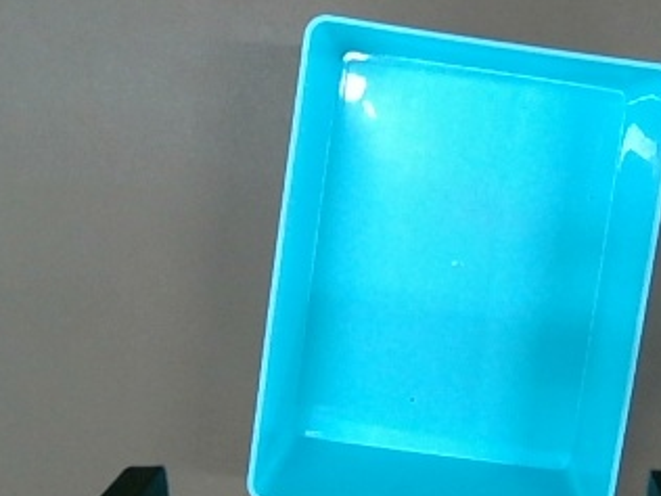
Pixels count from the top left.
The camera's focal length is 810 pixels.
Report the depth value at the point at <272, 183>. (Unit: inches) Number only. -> 24.8
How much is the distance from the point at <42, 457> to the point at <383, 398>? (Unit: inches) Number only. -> 10.6
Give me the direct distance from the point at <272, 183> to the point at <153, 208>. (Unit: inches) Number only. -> 3.6
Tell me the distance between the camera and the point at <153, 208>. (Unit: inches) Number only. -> 25.3
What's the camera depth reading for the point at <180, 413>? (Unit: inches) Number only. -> 26.0
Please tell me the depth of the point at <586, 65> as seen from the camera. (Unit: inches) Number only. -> 20.2
